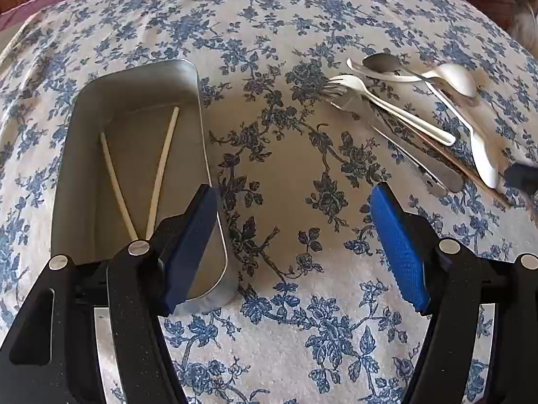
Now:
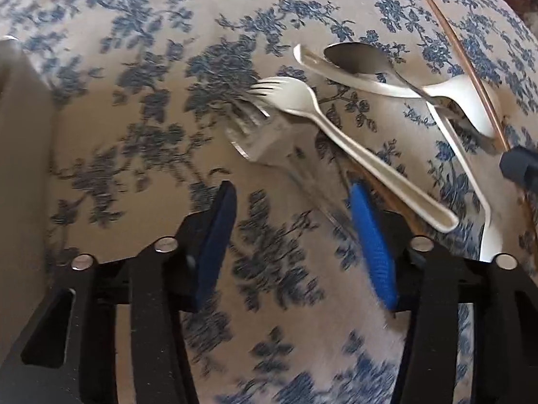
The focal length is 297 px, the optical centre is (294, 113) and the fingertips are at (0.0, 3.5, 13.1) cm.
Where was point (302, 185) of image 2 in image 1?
[369, 124]
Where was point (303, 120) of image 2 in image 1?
[361, 95]
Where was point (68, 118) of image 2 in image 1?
[214, 111]
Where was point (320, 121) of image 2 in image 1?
[369, 96]
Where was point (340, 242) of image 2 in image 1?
[392, 151]
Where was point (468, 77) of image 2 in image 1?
[450, 65]
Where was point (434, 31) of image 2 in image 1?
[426, 42]
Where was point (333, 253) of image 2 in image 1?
[390, 156]
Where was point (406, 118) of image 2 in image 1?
[415, 92]
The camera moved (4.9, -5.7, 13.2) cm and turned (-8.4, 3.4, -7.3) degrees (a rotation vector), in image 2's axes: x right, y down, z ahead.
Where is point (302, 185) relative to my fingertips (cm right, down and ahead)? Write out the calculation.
In image 1: (369, 124)
Lens distortion: small
Without the rotation = (369, 124) rotated by (8.4, -3.4, 7.3) degrees = (352, 89)
Shift in y = 89 - 185 = -96 px
Pixels from centre = 89 - 113 = -24 px
Depth = (focal length * move down - pixels from centre * move ahead) / shift = (297 * (-5.7) - (-24) * 13.2) / (-96) = (-1692.9 - (-316.8)) / (-96) = -1376.1 / (-96) = 14.3 cm
Right of the camera = (x - centre x) * depth / focal length = (302 - 294) * 14.3 / 297 = 0.4 cm
Down from the camera = (y - centre y) * depth / focal length = (185 - 113) * 14.3 / 297 = 3.5 cm
From the fingertips = (right, down, depth) - fingertips = (0.4, 3.5, 14.3) - (0.0, 3.5, 13.1) = (0.4, 0.0, 1.2) cm
Between the fingers? maybe
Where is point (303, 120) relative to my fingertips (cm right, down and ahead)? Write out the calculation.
In image 1: (361, 95)
Lens distortion: small
Without the rotation = (361, 95) rotated by (8.4, -3.4, 7.3) degrees = (348, 59)
Shift in y = 59 - 120 = -61 px
Pixels from centre = 59 - 113 = -54 px
Depth = (focal length * move down - pixels from centre * move ahead) / shift = (297 * (-5.7) - (-54) * 13.2) / (-61) = (-1692.9 - (-712.8)) / (-61) = -980.1 / (-61) = 16.1 cm
Right of the camera = (x - centre x) * depth / focal length = (303 - 294) * 16.1 / 297 = 0.5 cm
Down from the camera = (y - centre y) * depth / focal length = (120 - 113) * 16.1 / 297 = 0.4 cm
From the fingertips = (right, down, depth) - fingertips = (0.5, 0.4, 16.1) - (0.0, 3.5, 13.1) = (0.5, -3.1, 3.0) cm
Between the fingers? no
